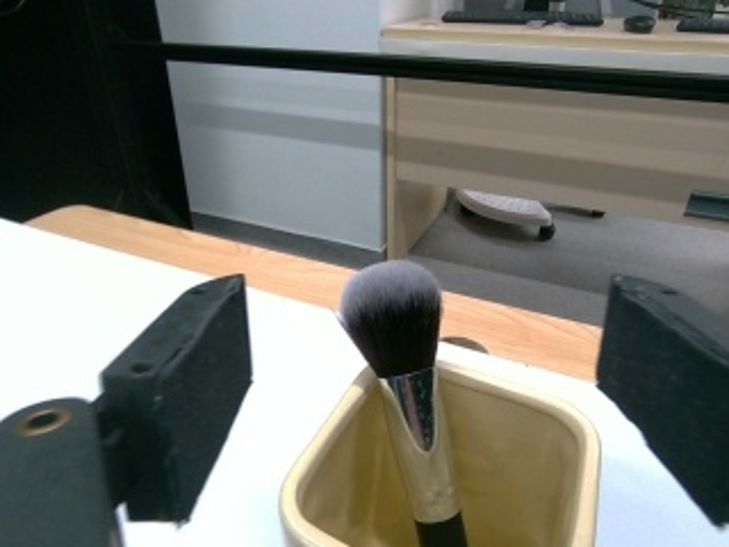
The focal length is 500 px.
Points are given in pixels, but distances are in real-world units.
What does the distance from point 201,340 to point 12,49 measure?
1546mm

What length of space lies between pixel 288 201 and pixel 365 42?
61.4cm

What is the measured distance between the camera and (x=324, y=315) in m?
0.398

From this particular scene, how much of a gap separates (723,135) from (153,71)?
149.7 cm

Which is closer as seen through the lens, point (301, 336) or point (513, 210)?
point (301, 336)

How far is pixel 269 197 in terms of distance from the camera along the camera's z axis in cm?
175.1

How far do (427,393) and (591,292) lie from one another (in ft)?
4.989

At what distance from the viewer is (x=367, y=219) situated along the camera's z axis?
159.5 centimetres

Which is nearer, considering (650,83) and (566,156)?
(650,83)

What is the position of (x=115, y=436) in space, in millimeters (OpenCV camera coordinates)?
(-32, 21, 64)

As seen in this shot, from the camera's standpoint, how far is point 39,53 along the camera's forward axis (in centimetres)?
129.0

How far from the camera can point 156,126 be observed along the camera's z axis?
154.9cm

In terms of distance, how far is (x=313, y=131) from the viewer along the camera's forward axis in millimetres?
1539

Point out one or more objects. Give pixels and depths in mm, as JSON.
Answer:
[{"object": "cup", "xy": [536, 454], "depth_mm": 173}, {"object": "brush", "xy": [402, 352], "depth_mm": 161}]

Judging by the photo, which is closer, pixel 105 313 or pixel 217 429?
pixel 217 429

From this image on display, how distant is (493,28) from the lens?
1249mm

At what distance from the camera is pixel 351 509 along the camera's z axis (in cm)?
18.4

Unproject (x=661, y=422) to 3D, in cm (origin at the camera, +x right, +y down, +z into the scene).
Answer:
(5.1, 2.6, 8.3)
